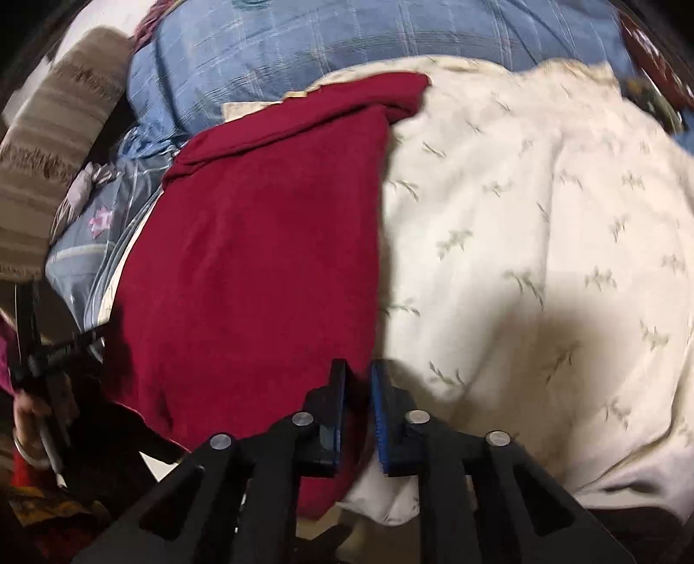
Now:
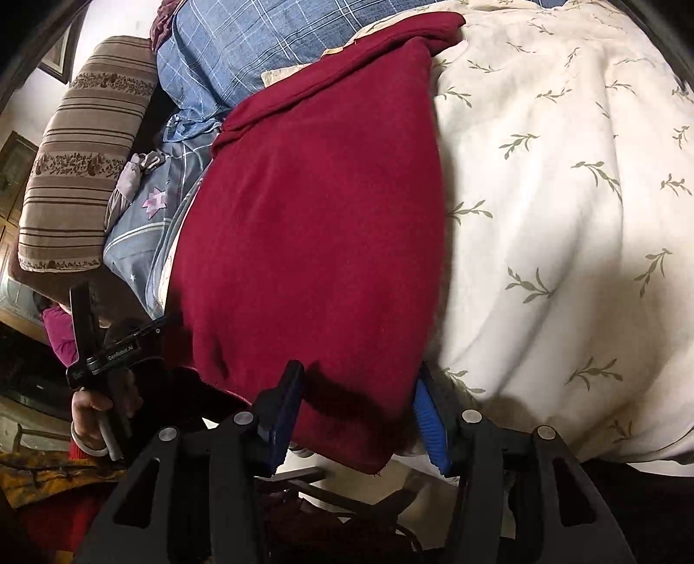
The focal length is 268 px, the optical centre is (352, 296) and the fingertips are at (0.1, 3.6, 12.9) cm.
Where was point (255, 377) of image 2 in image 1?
[196, 431]
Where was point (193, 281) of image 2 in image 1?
[135, 322]
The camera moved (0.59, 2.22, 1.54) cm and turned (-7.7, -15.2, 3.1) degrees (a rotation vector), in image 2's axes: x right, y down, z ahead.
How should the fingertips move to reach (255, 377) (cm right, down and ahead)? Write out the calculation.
In image 1: (196, 431)
Lens distortion: too large to triangulate
Estimated depth: about 16.0 cm
Right of the camera: about -6.3 cm
Down from the camera: about 5.2 cm
Offset = (right, down, depth) - fingertips = (-6.3, 5.2, 16.0) - (0.1, 3.6, 12.9) = (-6.4, 1.6, 3.1) cm
If I closed now, would that point be between the fingertips? no
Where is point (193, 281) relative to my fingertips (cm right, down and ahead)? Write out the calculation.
In image 1: (135, 322)
Lens distortion: too large to triangulate
Estimated depth: about 24.0 cm
Right of the camera: about -16.2 cm
Down from the camera: about -1.5 cm
Offset = (right, down, depth) - fingertips = (-16.2, -1.5, 24.0) - (0.1, 3.6, 12.9) = (-16.3, -5.1, 11.1) cm
If I closed now, would that point be between the fingertips? no
